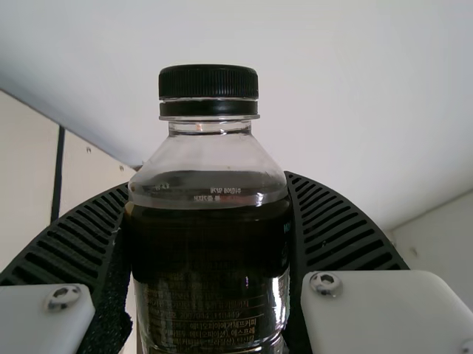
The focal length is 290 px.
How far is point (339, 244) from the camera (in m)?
0.083
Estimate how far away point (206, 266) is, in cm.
8.9
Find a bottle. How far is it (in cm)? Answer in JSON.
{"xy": [208, 209], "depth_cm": 8.9}
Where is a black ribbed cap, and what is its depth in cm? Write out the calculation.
Pixel: (194, 80)
Edge pixels: (208, 64), (208, 96)
Span in pixels = 96 - 64 = 32 px
Physical span ≈ 1.1 cm
Depth = focal length · physical span / span in pixels = 290 · 1.1 / 32 = 10.0 cm
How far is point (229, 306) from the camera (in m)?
0.091
